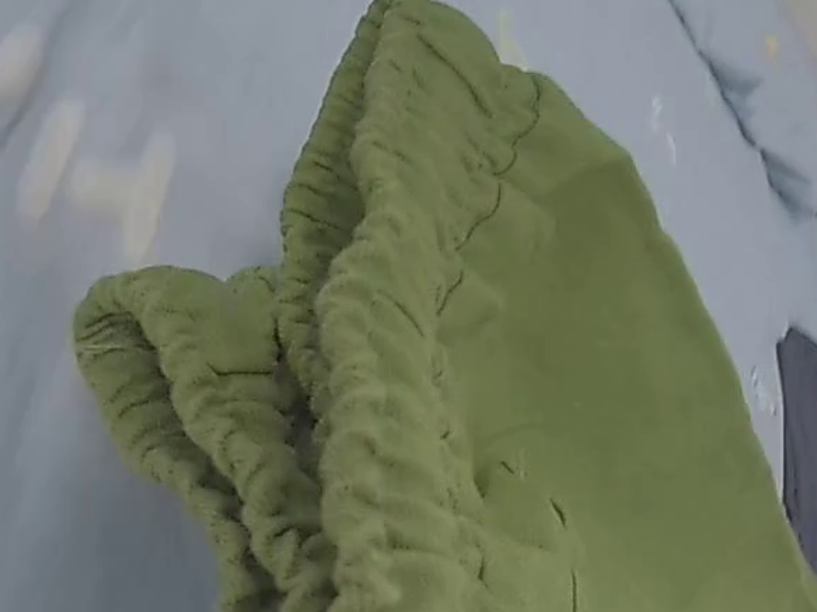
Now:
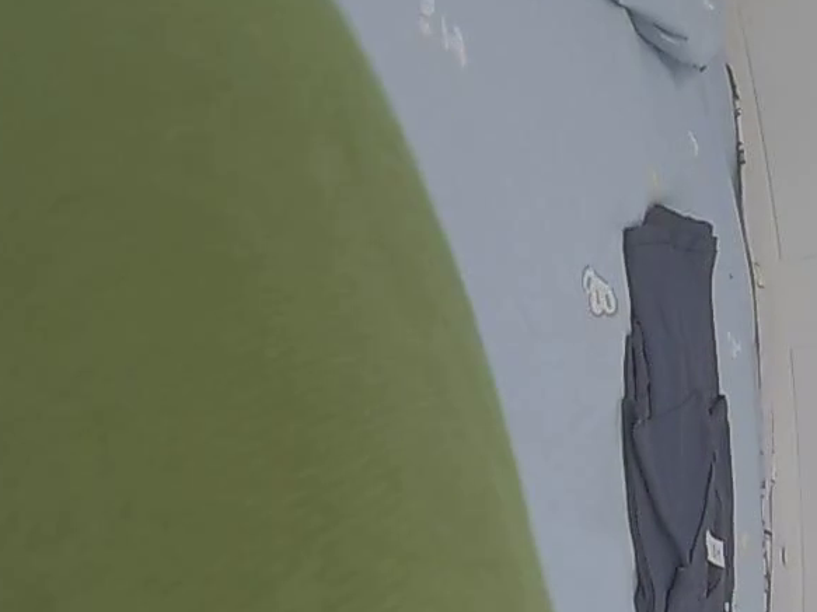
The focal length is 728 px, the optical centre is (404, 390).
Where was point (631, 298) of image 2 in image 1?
[783, 404]
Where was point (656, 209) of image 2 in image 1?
[794, 331]
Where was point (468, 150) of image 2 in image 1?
[681, 239]
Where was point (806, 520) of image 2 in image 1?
out of view
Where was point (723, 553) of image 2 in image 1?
out of view
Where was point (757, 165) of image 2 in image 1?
out of view
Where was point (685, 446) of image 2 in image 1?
out of view
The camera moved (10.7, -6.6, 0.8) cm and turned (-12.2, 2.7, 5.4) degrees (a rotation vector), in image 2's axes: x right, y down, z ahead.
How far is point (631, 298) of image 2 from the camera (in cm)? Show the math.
Match in image 1: (783, 404)
Lens distortion: too large to triangulate
Depth by eye: about 58.7 cm
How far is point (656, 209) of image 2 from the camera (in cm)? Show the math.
Match in image 1: (794, 331)
Lens distortion: too large to triangulate
Depth by eye: about 64.6 cm
